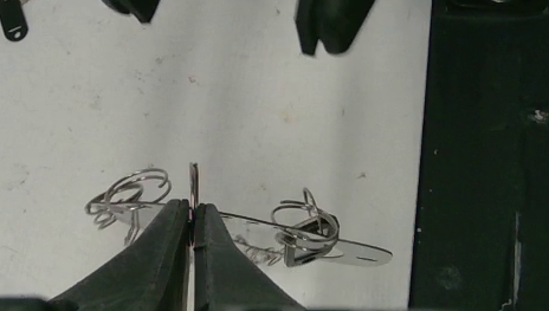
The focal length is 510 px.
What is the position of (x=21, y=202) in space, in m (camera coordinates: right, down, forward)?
(-0.198, 0.037, 0.381)

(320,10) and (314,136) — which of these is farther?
(314,136)

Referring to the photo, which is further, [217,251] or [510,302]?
[510,302]

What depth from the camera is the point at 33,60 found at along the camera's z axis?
420mm

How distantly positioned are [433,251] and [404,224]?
2.5cm

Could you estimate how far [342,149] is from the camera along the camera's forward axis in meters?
0.38

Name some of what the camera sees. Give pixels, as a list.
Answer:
- keyring (357, 251)

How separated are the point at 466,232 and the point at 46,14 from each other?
0.38 meters

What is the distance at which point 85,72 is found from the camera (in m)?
0.41

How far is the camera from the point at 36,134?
15.68 inches

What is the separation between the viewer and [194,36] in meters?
0.42

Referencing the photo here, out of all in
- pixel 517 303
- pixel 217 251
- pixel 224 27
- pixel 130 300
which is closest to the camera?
pixel 130 300

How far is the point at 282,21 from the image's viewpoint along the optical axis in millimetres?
418

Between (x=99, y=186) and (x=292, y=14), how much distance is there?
0.21m

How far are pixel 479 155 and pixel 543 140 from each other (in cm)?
4.3

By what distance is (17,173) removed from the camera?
1.274ft

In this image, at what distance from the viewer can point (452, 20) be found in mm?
407

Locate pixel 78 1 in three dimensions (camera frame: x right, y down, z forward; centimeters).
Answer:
(-17.4, -13.6, 43.5)
